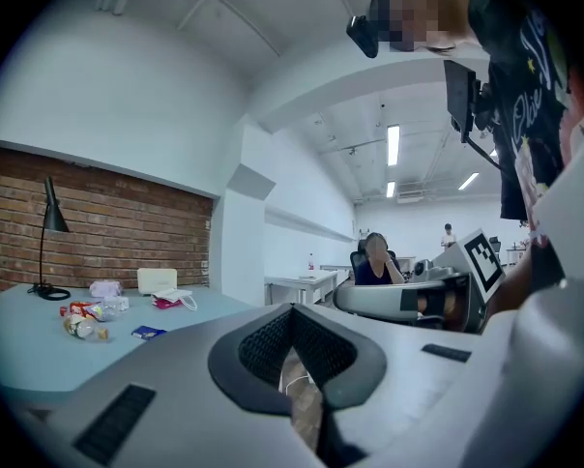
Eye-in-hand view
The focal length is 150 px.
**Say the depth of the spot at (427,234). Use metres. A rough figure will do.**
3.8

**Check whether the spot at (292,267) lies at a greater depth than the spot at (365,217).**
No

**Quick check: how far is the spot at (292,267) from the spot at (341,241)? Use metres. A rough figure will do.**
2.6

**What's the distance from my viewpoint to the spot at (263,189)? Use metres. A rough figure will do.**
1.2

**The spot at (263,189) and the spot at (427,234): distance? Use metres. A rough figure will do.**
5.5

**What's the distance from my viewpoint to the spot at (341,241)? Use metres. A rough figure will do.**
4.1

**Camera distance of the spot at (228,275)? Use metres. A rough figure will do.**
0.9

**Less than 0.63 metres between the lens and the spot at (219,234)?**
No

